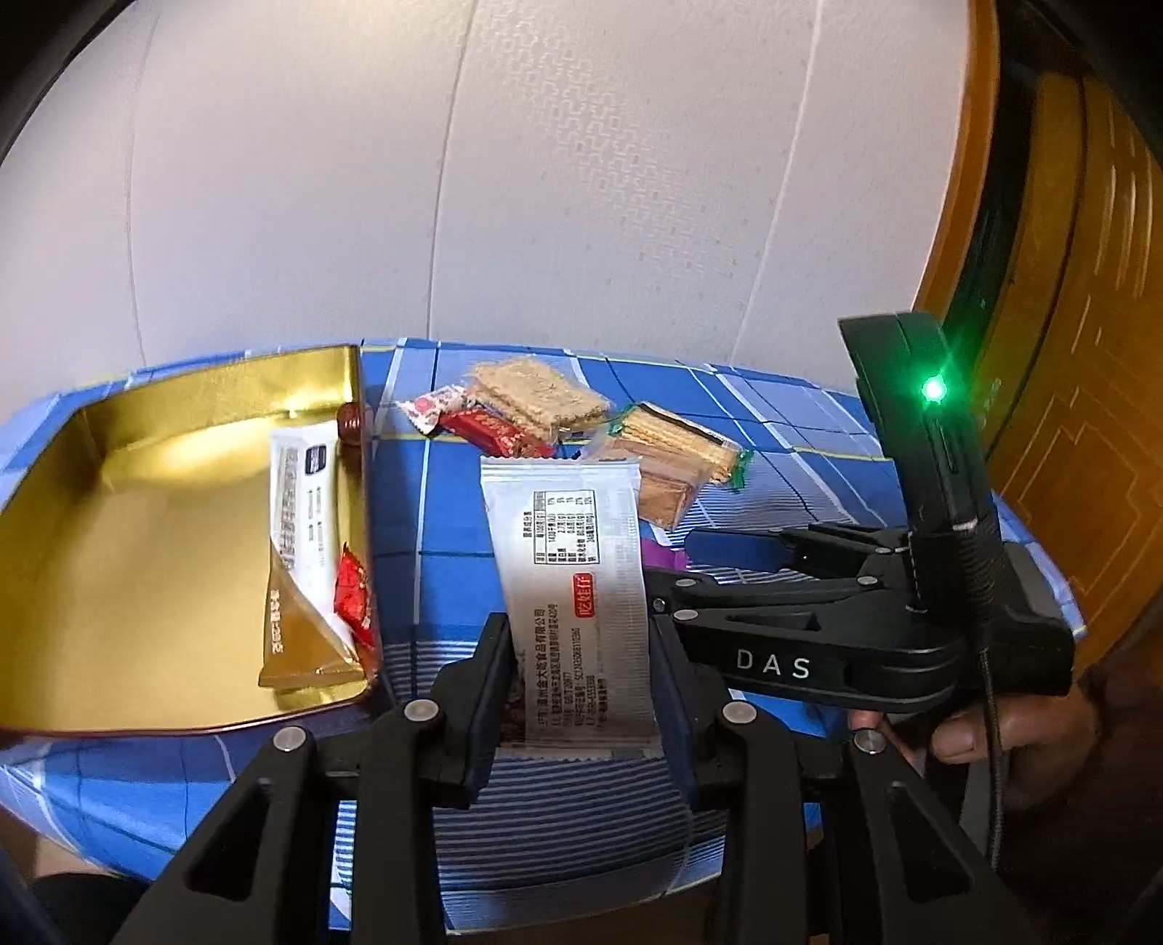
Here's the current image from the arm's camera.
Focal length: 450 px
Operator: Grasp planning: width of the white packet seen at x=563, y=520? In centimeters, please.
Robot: 3.7 cm
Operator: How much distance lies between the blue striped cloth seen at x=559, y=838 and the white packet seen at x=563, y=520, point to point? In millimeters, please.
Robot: 112 mm
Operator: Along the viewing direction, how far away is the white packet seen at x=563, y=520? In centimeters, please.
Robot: 12.8 cm
